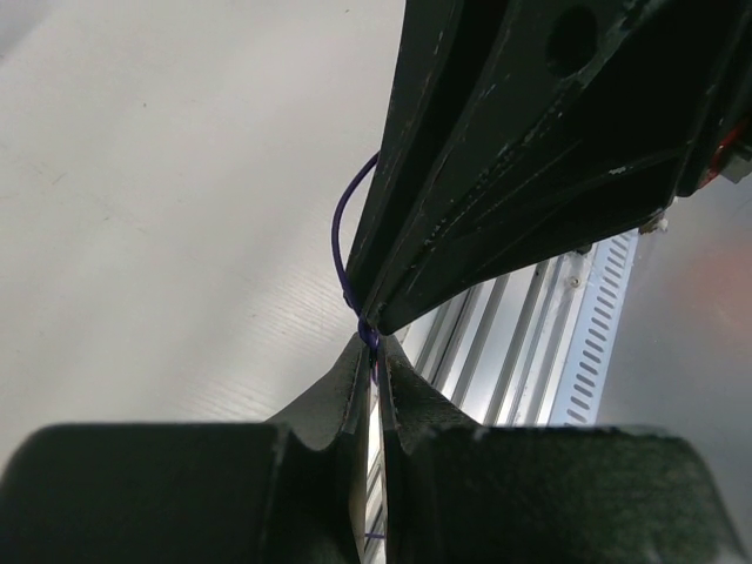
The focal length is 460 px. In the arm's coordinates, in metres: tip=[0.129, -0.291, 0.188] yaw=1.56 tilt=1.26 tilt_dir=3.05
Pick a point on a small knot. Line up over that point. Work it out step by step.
Small knot: pixel (369, 335)
Where the gripper would land: (373, 342)
Gap right in the picture ≈ -0.006 m
Gap up in the picture ≈ -0.004 m
Picture right, in the arm's axes = (cos(yaw), sin(yaw)) = (cos(1.56), sin(1.56)) = (0.011, 1.000)
Picture up, in the arm's axes = (-sin(yaw), cos(yaw)) = (-1.000, 0.011)
Move = gap right * picture right + gap up * picture up = -0.006 * (0.011, 1.000) + (-0.004) * (-1.000, 0.011) = (0.004, -0.006) m
Target = tip + move = (0.129, -0.291) + (0.004, -0.006) = (0.133, -0.297) m
Distance to move = sqrt(0.004^2 + (-0.006)^2) = 0.007 m
Lined up already (within 0.02 m)? 0.007 < 0.02, so yes
